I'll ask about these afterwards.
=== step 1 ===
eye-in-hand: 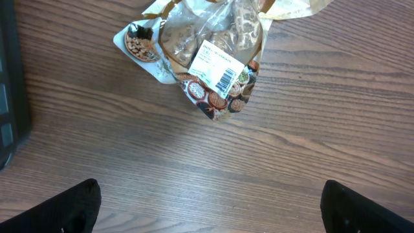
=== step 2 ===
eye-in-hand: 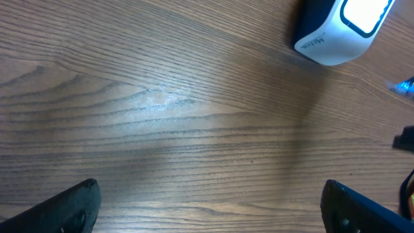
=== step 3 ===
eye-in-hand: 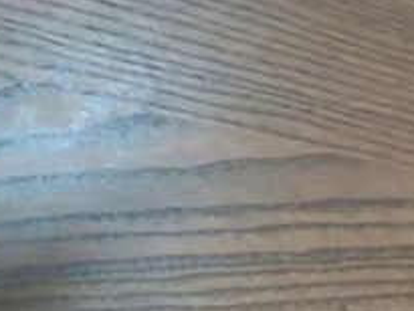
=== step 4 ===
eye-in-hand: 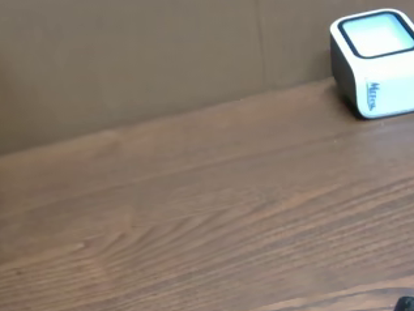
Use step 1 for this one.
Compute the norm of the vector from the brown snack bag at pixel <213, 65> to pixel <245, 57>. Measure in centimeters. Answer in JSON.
{"value_cm": 3.6}
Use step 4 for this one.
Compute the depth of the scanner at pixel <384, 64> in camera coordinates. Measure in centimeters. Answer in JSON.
{"value_cm": 48.5}
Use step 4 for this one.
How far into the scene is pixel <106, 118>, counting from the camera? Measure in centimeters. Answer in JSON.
{"value_cm": 61.7}
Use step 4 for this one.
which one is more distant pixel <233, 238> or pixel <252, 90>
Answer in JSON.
{"value": "pixel <252, 90>"}
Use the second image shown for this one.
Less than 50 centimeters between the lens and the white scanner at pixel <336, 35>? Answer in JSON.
{"value": true}
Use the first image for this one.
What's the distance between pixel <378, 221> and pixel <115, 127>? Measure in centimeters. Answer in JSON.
{"value_cm": 25.7}
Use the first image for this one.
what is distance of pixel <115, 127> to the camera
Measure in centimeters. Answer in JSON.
{"value_cm": 25.8}
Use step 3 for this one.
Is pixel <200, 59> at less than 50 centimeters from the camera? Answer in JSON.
{"value": true}
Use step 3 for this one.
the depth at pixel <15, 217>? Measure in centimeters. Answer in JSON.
{"value_cm": 22.5}
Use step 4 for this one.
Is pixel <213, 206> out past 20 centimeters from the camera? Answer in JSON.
{"value": true}
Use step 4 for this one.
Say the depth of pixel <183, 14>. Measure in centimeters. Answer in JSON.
{"value_cm": 57.1}
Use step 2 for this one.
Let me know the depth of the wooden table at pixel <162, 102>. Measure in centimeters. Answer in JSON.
{"value_cm": 23.2}
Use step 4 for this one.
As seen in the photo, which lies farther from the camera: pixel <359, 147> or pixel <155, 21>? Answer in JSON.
{"value": "pixel <155, 21>"}
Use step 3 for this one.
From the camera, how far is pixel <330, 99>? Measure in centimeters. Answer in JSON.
{"value_cm": 27.8}
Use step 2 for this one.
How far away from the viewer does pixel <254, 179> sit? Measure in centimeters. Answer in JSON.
{"value_cm": 28.4}
